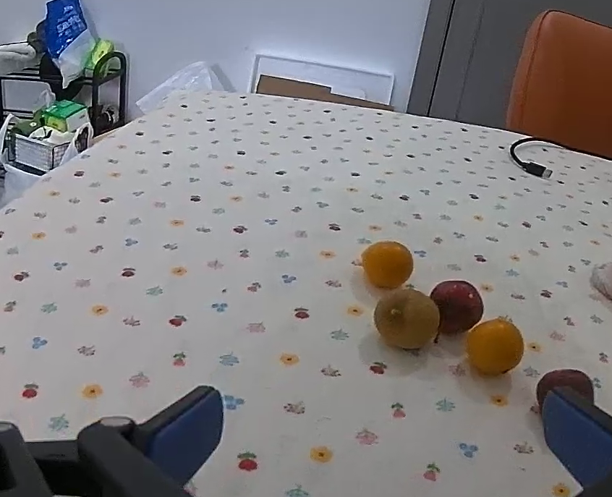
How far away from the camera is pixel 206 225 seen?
30.8 centimetres

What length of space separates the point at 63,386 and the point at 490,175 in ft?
1.201

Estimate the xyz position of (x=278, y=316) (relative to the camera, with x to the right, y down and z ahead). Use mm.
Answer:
(-13, 31, 244)

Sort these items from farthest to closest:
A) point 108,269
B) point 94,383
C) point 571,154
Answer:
point 571,154 > point 108,269 > point 94,383

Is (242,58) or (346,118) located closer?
(346,118)

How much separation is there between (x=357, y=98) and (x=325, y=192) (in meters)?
1.413

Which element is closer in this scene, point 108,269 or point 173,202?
point 108,269

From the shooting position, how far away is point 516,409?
204mm

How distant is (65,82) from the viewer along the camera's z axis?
161.0 centimetres

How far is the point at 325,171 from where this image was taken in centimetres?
39.4

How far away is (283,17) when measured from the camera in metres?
1.644

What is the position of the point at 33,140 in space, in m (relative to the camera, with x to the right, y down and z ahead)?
(-0.852, -0.331, 1.495)

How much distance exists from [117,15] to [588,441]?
6.428ft

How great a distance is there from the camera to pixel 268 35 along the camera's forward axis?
66.07 inches

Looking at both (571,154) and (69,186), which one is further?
(571,154)

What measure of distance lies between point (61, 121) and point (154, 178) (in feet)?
4.527

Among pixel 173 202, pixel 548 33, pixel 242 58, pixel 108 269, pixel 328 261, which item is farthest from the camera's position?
pixel 242 58

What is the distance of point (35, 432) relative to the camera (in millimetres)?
169

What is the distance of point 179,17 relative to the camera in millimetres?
1680

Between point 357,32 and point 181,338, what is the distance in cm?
160.7

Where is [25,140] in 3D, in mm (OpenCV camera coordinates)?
(-887, -336, 1504)

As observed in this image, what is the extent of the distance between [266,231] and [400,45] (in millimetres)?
1510

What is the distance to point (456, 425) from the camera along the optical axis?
0.195 m
